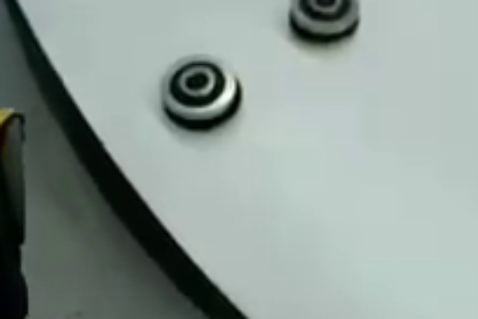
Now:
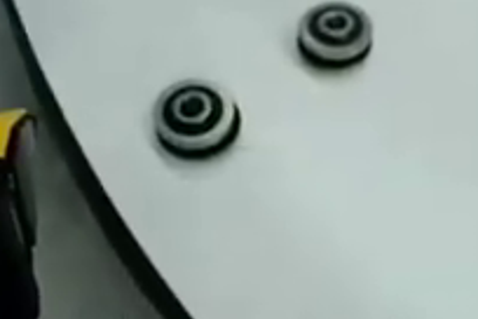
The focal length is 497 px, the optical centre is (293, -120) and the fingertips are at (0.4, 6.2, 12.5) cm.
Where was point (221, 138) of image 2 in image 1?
[224, 109]
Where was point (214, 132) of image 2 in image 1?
[218, 104]
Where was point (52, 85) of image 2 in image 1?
[57, 71]
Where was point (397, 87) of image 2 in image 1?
[385, 63]
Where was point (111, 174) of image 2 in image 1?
[120, 147]
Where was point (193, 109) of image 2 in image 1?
[198, 82]
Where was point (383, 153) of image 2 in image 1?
[375, 120]
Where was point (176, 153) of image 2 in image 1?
[183, 125]
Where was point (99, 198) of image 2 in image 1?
[108, 174]
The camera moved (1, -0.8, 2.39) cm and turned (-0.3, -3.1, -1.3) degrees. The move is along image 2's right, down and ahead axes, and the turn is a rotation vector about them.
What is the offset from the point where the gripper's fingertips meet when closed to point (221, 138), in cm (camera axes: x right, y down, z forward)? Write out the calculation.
In image 1: (224, 109)
Lens distortion: too large to triangulate
Estimated depth ≈ 21.6 cm
Right of the camera ≈ -3.5 cm
Down from the camera ≈ 12.5 cm
From the fingertips = (right, down, depth) − fingertips = (-3.5, 12.5, 21.6) − (0.4, 6.2, 12.5) = (-3.9, 6.3, 9.1) cm
Between the fingers? no
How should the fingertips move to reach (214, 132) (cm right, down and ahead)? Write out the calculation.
In image 1: (218, 104)
Lens distortion: too large to triangulate
Estimated depth ≈ 21.5 cm
Right of the camera ≈ -3.8 cm
Down from the camera ≈ 12.1 cm
From the fingertips = (right, down, depth) − fingertips = (-3.8, 12.1, 21.5) − (0.4, 6.2, 12.5) = (-4.2, 5.9, 9.0) cm
Between the fingers? no
